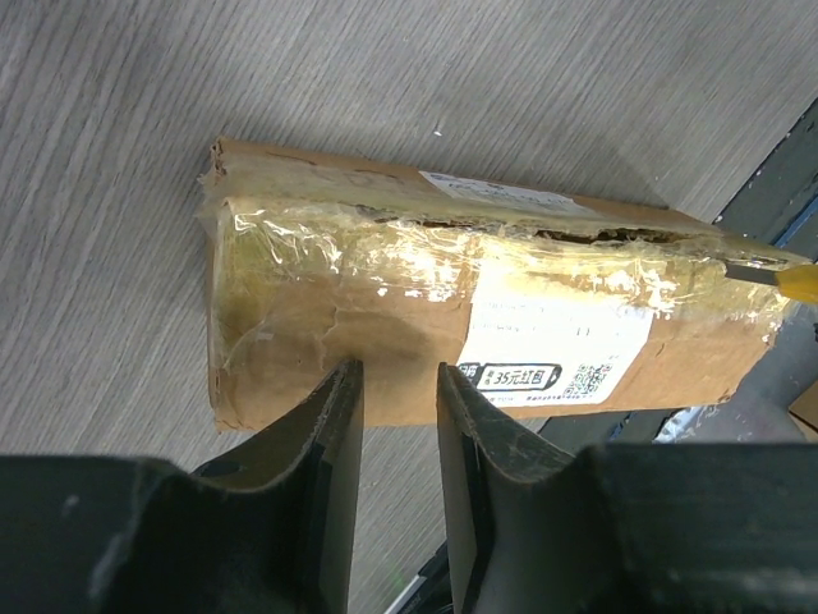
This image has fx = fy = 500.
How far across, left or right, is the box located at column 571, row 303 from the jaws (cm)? Probably 5.7 centimetres right.
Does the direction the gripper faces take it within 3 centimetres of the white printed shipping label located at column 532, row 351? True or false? false
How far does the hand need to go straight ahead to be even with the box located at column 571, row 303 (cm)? Roughly 2.6 centimetres ahead of the tips.
